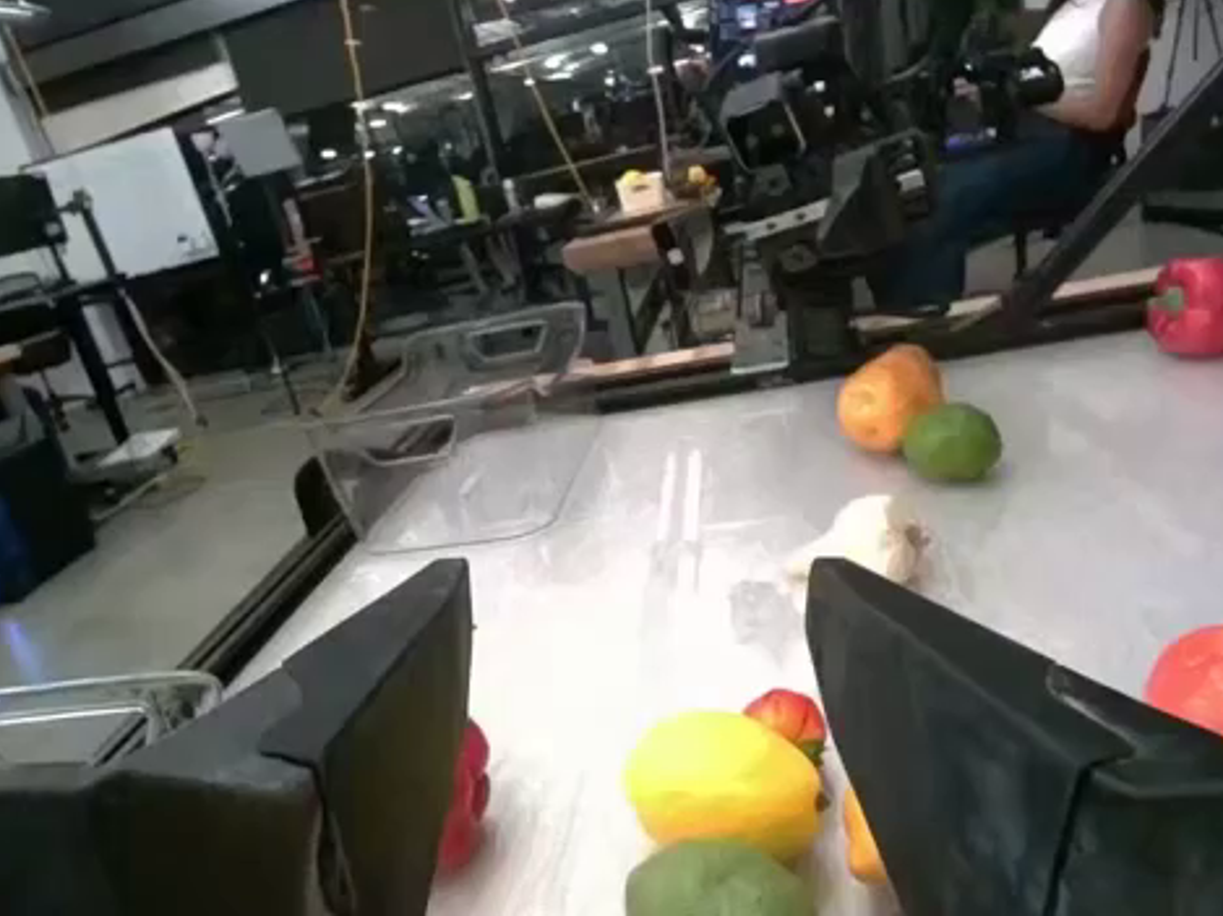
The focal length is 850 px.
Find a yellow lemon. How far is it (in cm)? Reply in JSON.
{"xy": [723, 781], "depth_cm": 27.1}
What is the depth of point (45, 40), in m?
4.67
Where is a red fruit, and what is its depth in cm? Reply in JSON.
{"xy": [799, 708], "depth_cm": 32.3}
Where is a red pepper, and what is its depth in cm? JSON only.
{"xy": [1221, 301], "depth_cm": 56.1}
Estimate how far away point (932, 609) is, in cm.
8.8
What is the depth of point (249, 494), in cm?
355.7
